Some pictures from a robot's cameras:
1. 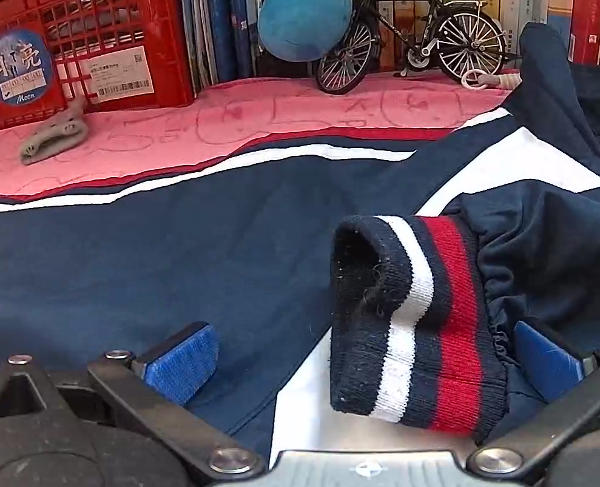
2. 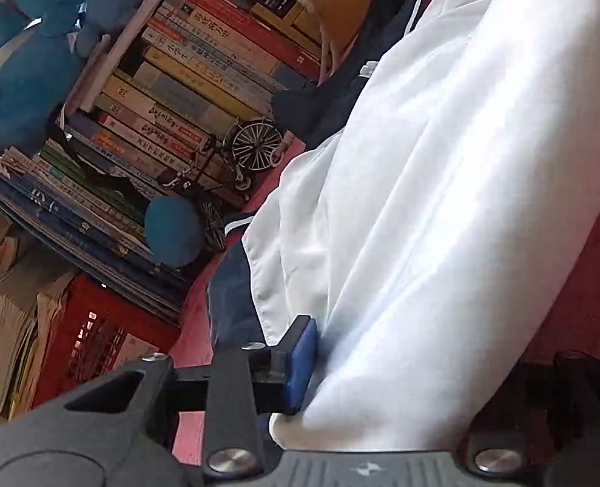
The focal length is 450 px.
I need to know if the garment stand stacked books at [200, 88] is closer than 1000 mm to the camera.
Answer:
yes
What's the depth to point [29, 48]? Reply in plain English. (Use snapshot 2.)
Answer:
Judging by eye, point [29, 48] is 428 mm from the camera.
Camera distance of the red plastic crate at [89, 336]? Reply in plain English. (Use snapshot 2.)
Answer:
The camera's distance to the red plastic crate at [89, 336] comes out to 483 mm.
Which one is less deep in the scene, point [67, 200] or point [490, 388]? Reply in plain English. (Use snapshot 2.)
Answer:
Point [67, 200] and point [490, 388] differ in depth, and the closer of them is point [490, 388].
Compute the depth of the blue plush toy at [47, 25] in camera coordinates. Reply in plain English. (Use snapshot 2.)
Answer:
Seen from the camera, the blue plush toy at [47, 25] lies at a depth of 436 mm.
